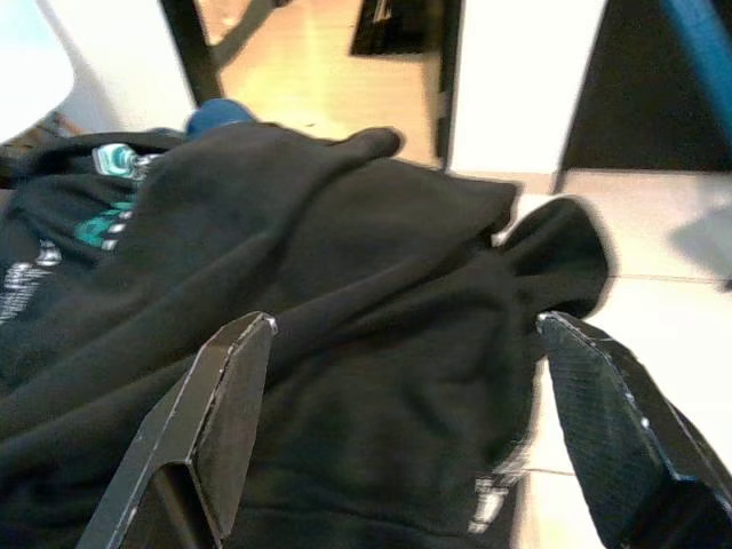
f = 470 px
**Question:** Check: the spot at (84,260) nearer than 40 centimetres to camera?
**Answer:** Yep

**Question:** Of the spot at (524,271) and the spot at (136,501), which lies nearer to the camera?
**Answer:** The spot at (136,501)

**Question:** Tell me if the spot at (209,443) is farther away than the spot at (142,168).
**Answer:** Nope

**Question:** In terms of depth, which comes first from the camera: the spot at (213,252) or the spot at (609,397)?
**Answer:** The spot at (609,397)

**Question:** How far is the spot at (609,397) to the spot at (142,168)? A rough figure will do. Spell it out.
**Answer:** Twenty-five centimetres

**Question:** distance the spot at (136,501) and the spot at (524,271)
A rough figure will do. Spell it out.
**Answer:** Twenty centimetres

